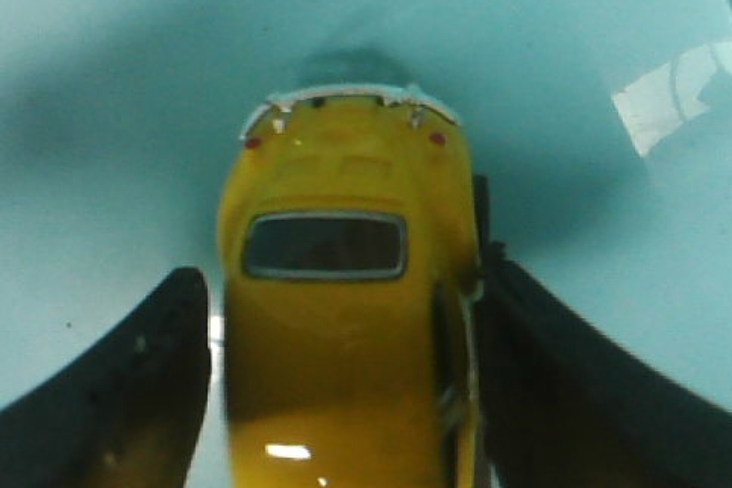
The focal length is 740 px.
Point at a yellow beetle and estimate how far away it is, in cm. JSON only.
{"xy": [347, 226], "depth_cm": 10.7}
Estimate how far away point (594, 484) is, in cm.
7.3
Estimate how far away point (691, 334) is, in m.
0.15
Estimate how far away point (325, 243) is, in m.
0.11
